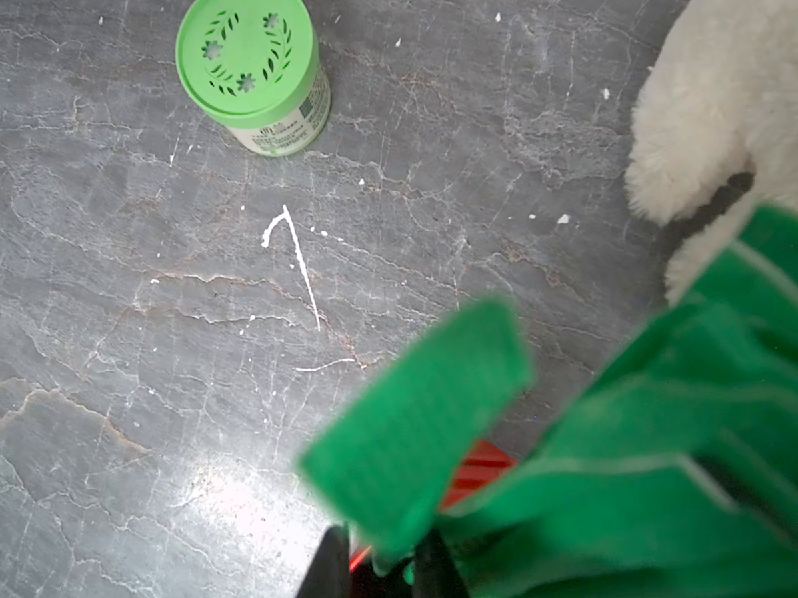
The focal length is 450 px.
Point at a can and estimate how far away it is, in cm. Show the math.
Position in the image: (247, 55)
Endpoints: (183, 84), (319, 50)
Size in pixels = sqrt((319 - 183)^2 + (84 - 50)^2) = 140 px
Real size ≈ 6.7 cm
Distance from the camera = focal length * real size / size in pixels = 450 * 6.7 / 140 = 21.5 cm
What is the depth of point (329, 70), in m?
0.259
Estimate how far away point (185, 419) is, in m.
0.250
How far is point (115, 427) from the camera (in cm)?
25.3
